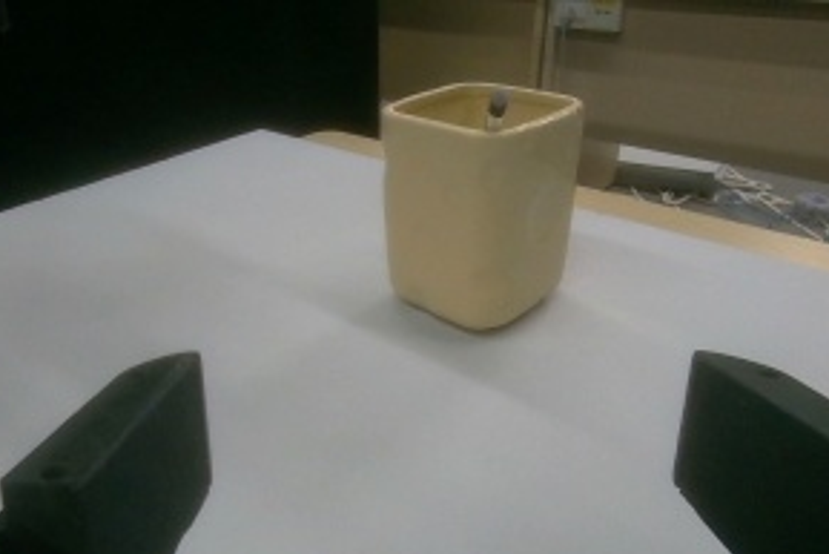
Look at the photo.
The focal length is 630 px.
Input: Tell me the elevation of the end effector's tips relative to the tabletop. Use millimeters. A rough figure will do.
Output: 120 millimeters
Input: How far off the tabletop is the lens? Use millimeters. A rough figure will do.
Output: 189 millimeters
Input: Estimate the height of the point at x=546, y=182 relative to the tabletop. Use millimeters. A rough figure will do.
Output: 78 millimeters
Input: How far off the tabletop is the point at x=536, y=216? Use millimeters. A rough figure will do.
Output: 62 millimeters
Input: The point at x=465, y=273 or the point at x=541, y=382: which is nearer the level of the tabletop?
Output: the point at x=541, y=382
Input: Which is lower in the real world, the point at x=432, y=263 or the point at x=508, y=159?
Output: the point at x=432, y=263
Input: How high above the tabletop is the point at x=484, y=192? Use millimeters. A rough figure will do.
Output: 81 millimeters
